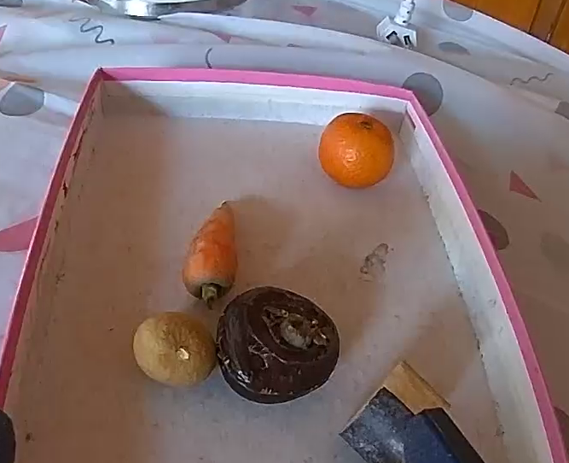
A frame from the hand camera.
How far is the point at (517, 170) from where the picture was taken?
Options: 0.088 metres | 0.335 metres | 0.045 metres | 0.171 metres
0.335 metres
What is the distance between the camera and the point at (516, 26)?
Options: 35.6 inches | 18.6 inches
18.6 inches
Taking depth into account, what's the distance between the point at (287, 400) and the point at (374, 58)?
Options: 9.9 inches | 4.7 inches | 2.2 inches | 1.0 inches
9.9 inches
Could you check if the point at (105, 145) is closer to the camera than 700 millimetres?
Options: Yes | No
Yes
